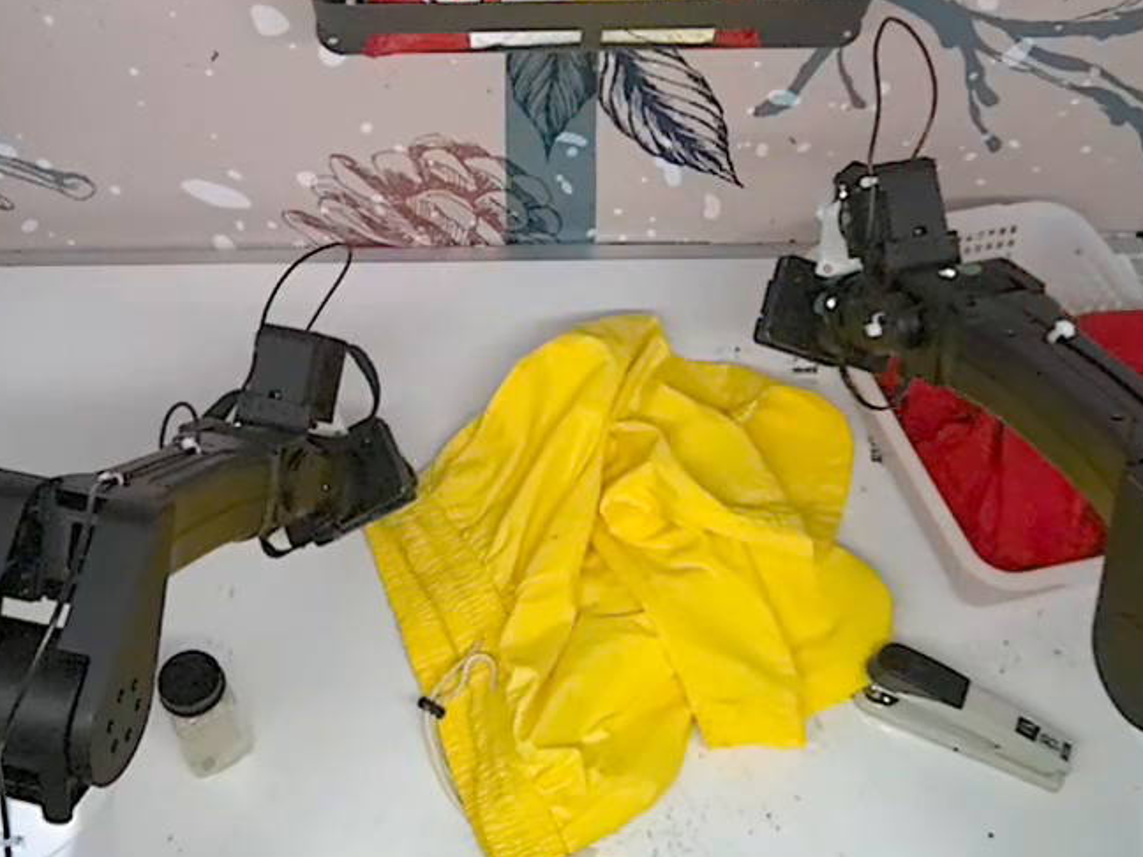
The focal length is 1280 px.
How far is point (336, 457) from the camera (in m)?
0.909
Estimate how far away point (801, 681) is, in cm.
91.9
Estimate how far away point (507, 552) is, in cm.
98.2
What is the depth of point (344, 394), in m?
1.129
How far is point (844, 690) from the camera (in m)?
0.931
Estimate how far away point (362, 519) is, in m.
0.952
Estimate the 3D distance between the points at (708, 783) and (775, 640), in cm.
11.3
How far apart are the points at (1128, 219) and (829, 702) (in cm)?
65.6
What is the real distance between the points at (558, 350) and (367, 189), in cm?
28.9
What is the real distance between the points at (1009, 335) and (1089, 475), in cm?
10.0
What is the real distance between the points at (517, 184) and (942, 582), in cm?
53.9
